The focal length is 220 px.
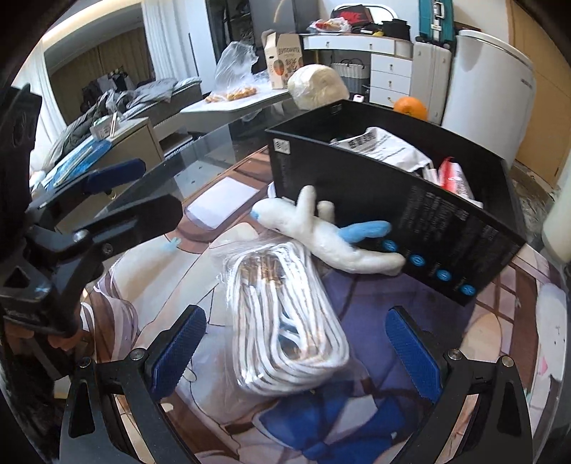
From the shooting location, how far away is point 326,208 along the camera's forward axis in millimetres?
137

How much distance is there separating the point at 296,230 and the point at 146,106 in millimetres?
1750

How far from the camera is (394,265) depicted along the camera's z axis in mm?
121

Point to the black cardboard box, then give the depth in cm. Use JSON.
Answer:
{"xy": [410, 221], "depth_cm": 11.2}

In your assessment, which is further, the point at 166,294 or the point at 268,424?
the point at 166,294

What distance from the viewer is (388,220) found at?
4.82 inches

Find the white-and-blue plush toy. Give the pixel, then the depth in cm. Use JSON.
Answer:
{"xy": [321, 232], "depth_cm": 12.8}

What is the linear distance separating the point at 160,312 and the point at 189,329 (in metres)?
0.070

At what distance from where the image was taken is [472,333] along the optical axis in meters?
0.106

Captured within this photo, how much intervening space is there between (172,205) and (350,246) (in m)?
0.096

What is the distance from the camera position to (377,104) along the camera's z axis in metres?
1.514

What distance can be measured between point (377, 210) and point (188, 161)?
292 millimetres

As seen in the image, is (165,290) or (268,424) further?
(165,290)

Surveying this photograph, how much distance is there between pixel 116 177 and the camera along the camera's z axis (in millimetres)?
128

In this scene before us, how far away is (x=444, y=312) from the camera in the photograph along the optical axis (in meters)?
0.121

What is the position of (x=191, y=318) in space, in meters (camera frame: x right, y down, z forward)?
(-0.050, 0.034, 0.092)

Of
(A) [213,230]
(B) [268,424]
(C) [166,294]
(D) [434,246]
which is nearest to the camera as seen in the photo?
(B) [268,424]

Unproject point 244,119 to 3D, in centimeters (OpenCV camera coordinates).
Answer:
(-10.6, -26.2, 38.5)

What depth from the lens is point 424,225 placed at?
10.7 centimetres
